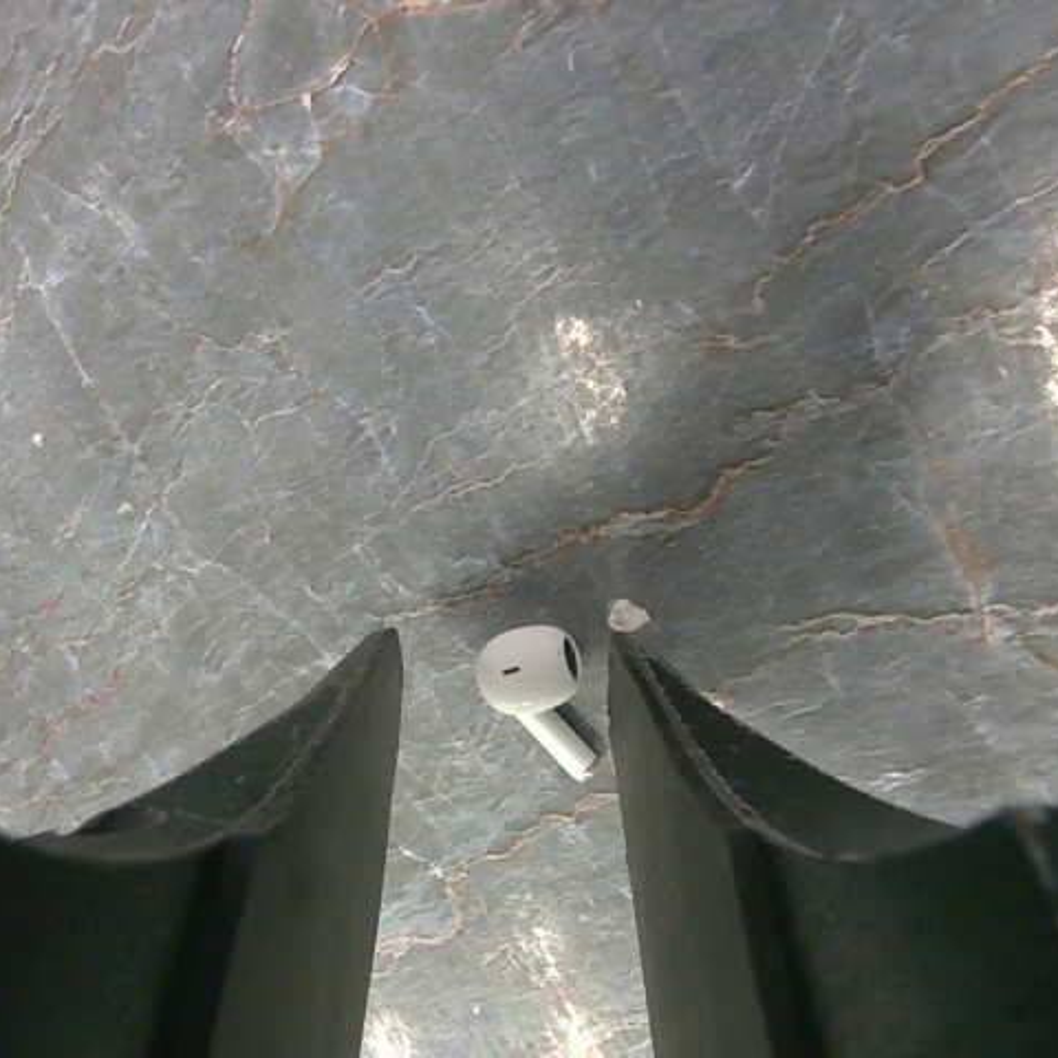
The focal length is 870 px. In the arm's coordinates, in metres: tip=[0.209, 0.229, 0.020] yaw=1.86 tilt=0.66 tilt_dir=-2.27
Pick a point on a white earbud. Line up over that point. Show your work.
White earbud: at (530, 666)
Going straight down, the gripper lands at: (507, 651)
Offset right in the picture ≈ 0.005 m
Offset up in the picture ≈ -0.001 m
Picture right, in the arm's axes = (cos(yaw), sin(yaw)) = (cos(1.86), sin(1.86)) = (-0.285, 0.958)
Picture up, in the arm's axes = (-sin(yaw), cos(yaw)) = (-0.958, -0.285)
Move = offset right × picture right + offset up × picture up = 0.005 × (-0.285, 0.958) + (-0.001) × (-0.958, -0.285) = (0.000, 0.005) m
Target = tip + move = (0.209, 0.229) + (0.000, 0.005) = (0.209, 0.234) m
Distance to move = √(0.000² + 0.005²) = 0.005 m
Already lined up (within 0.02 m)? 0.005 < 0.02, so yes
